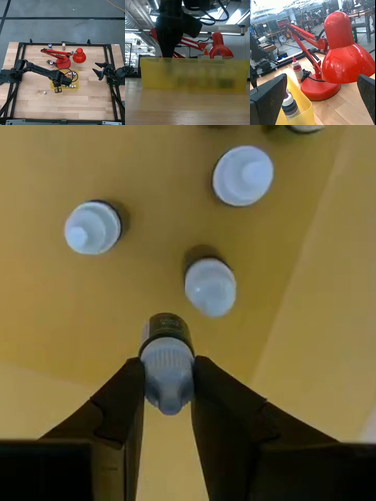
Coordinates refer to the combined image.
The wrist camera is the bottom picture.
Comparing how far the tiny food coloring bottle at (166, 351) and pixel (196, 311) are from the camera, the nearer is the tiny food coloring bottle at (166, 351).
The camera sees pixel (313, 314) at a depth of 0.16 m.
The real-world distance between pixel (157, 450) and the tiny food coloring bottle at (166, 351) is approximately 0.11 m.
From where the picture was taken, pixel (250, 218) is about 0.15 m away.
